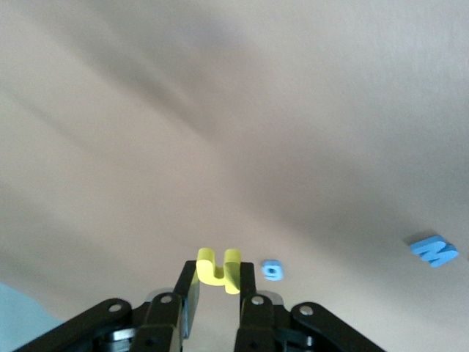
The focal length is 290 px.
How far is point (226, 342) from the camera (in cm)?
54.6
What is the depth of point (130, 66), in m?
0.240
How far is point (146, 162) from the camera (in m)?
0.303
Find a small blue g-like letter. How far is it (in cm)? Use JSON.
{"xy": [272, 270], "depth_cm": 37.3}
